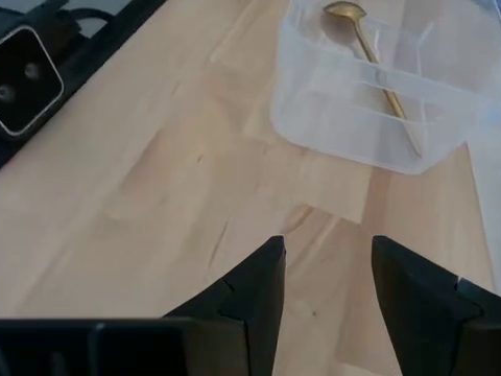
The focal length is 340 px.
<question>Is the gripper currently to the right of the gold spoon, so that it must move left? Write 1 for yes and 0 for no.</question>
<answer>0</answer>
<question>In the robot's wrist image, does the tool tip move up or down to aim at the gold spoon?</question>
<answer>up</answer>
<question>How much farther forward along the approach axis is the gold spoon than the fingertips? Give it in inches. Roughly is fine.</question>
<answer>10</answer>
